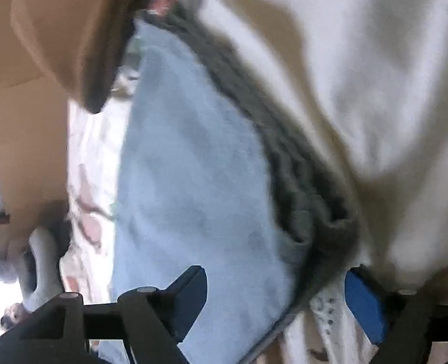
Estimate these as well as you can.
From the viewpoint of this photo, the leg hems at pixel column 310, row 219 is 0.136 m away.
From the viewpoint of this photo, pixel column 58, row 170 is 0.952 m away.
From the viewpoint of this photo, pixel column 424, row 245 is 0.106 m away.
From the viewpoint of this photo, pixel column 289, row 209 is 0.146 m away.
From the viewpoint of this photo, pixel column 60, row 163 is 0.932 m away.
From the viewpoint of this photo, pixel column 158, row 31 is 0.225 m away.
